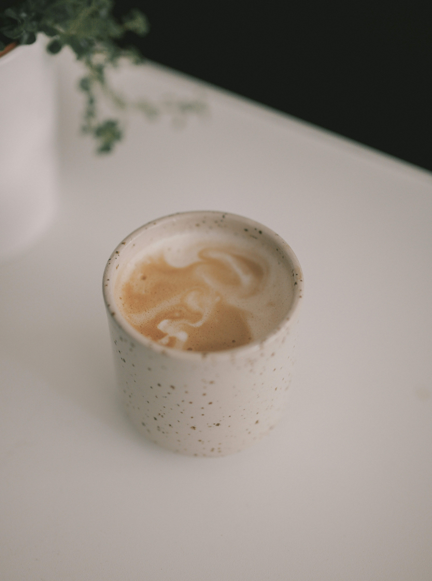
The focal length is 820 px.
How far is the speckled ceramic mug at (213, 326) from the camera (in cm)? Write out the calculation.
Endpoints: (202, 211), (202, 455)
True size: about 10.4 cm
Size in pixels = 455 - 211 = 244 px
Distance = focal length * true size / size in pixels = 820 * 10.4 / 244 = 35.0 cm
